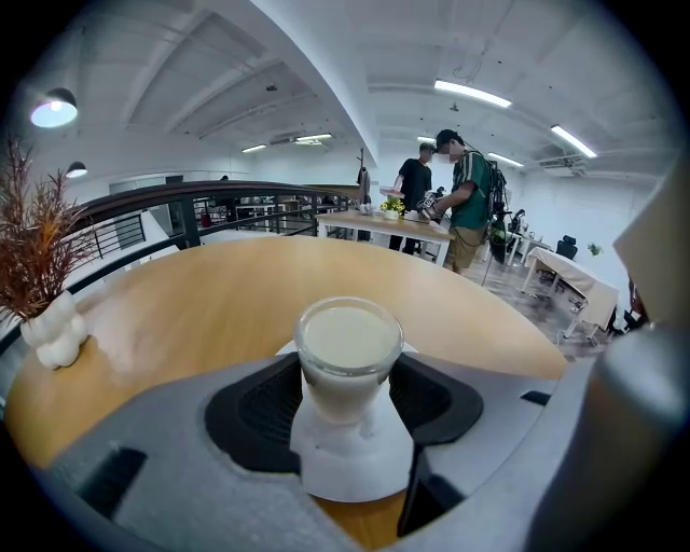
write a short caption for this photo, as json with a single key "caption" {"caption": "a gripper around a glass of milky drink on a wooden table, with two people standing in the background"}
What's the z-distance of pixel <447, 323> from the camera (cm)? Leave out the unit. 19.9
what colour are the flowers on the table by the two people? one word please yellow
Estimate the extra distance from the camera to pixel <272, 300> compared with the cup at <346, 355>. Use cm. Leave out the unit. 14.8
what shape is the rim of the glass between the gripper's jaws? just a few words round, like a circle
